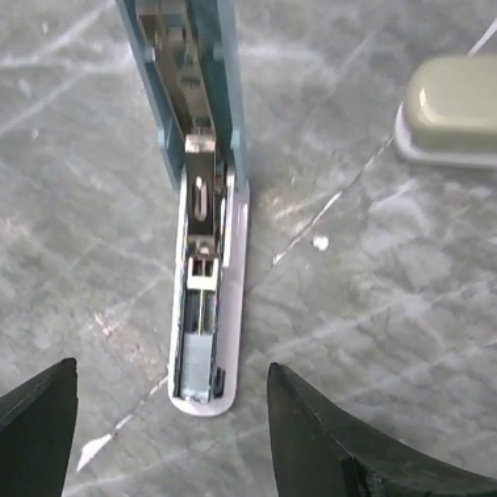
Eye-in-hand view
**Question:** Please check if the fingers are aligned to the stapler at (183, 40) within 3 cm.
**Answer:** Nope.

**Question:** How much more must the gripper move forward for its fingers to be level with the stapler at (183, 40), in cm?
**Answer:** Around 6.9 cm to go.

